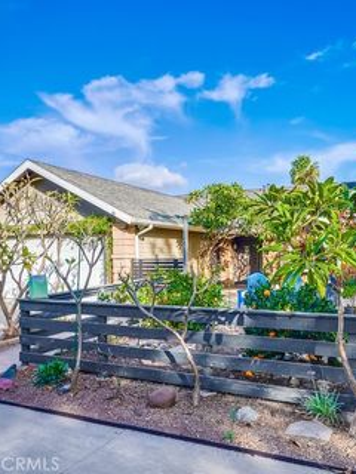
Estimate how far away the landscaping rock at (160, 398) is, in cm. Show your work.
Opposite edges: (147, 397), (177, 397)
Physical span: about 30.7 cm
Span in pixels = 177 - 147 = 30 px
Focal length: about 390 px
Distance = focal length * physical span / span in pixels = 390 * 30.7 / 30 = 399.1 cm
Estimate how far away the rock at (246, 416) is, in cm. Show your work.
Opposite edges: (233, 415), (259, 415)
Physical span: about 23.8 cm
Span in pixels = 259 - 233 = 26 px
Distance = focal length * physical span / span in pixels = 390 * 23.8 / 26 = 357.0 cm
